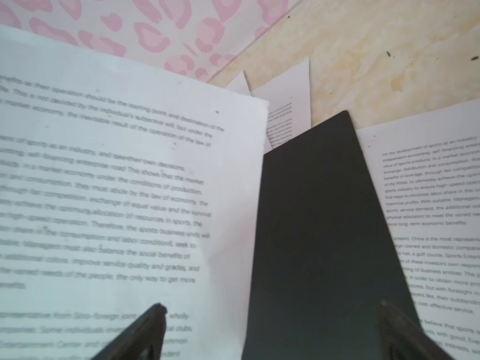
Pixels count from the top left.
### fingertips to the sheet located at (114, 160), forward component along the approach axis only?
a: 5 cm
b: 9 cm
a

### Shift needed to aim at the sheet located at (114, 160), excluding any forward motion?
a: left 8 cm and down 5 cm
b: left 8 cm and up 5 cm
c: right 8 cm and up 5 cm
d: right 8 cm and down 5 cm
b

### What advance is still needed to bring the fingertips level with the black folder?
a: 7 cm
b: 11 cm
b

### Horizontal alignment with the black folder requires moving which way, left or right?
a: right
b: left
a

